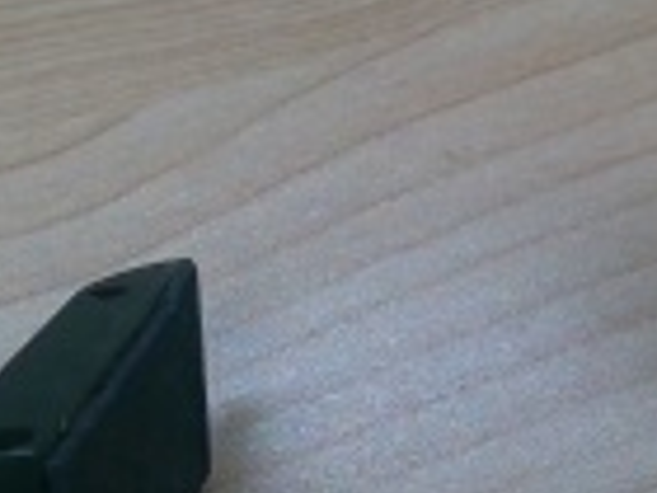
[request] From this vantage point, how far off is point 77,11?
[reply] 14.3 centimeters
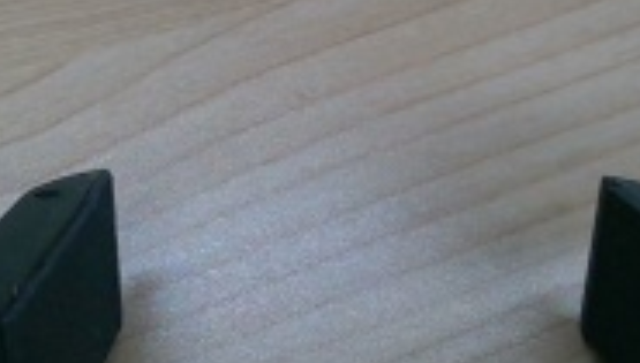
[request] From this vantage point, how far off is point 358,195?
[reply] 11.8 centimeters
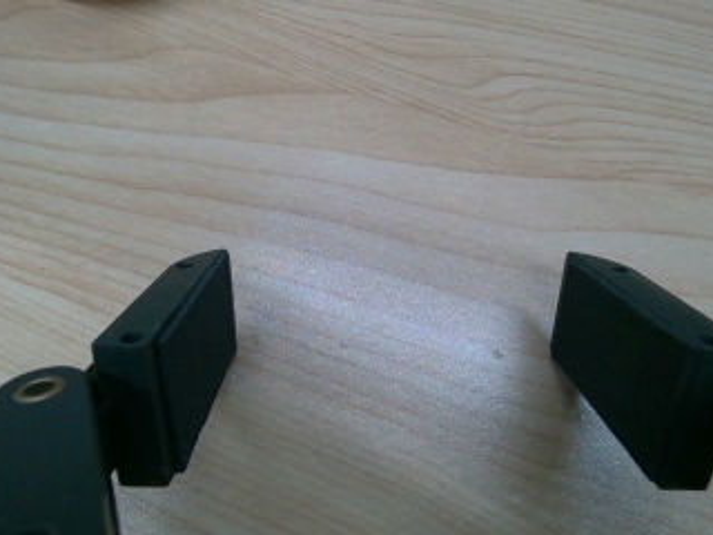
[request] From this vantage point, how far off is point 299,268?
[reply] 11.3 centimeters
